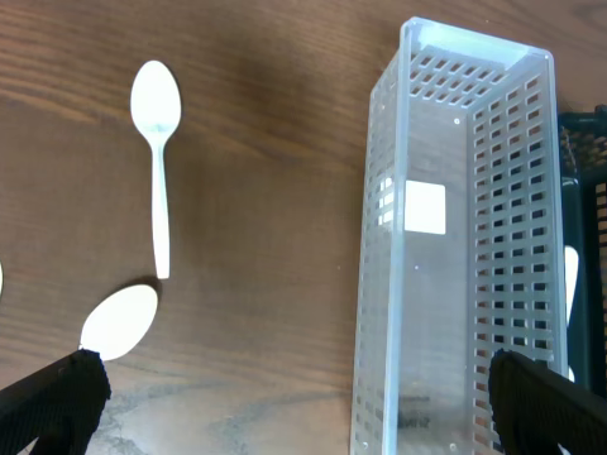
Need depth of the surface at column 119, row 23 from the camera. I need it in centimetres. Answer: 33.2cm
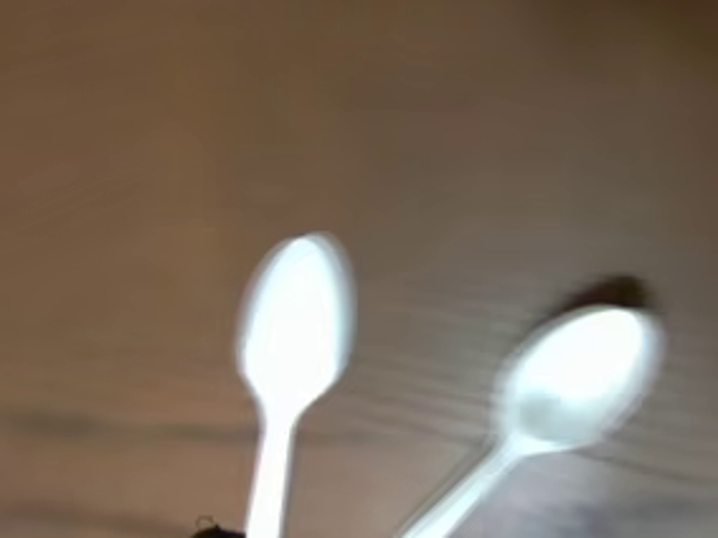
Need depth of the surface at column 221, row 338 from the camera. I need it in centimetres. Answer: 31.7cm
